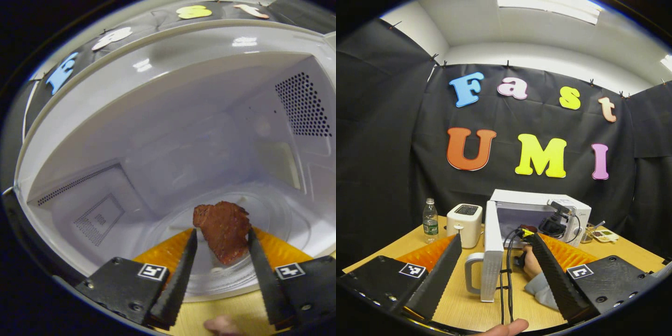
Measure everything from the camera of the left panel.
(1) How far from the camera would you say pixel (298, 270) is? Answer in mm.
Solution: 35 mm.
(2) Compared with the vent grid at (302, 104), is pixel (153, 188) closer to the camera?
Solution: No.
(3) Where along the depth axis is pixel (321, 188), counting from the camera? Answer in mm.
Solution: 83 mm.
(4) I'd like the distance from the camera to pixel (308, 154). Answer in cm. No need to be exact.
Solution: 9 cm.
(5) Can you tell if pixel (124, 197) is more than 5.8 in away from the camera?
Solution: Yes.
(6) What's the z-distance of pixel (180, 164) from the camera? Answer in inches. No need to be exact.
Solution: 13 in.
